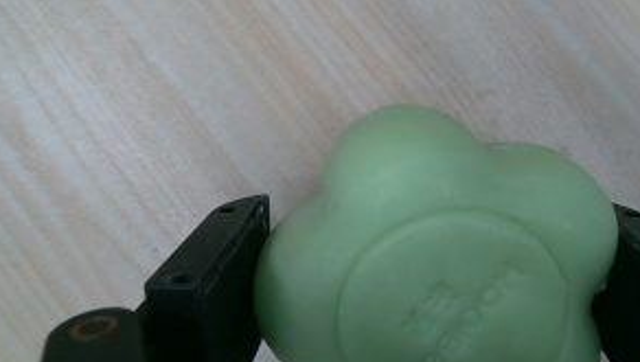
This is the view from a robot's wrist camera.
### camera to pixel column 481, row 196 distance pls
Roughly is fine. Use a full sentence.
Pixel column 481, row 196 sits 7 cm from the camera.

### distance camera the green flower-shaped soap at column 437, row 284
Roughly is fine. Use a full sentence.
Seen from the camera, the green flower-shaped soap at column 437, row 284 lies at a depth of 7 cm.

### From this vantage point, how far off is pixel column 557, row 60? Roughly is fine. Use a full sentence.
Along the camera's viewing axis, pixel column 557, row 60 is 11 cm out.

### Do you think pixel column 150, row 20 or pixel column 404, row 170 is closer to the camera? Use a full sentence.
Of pixel column 150, row 20 and pixel column 404, row 170, the camera is closer to pixel column 404, row 170.

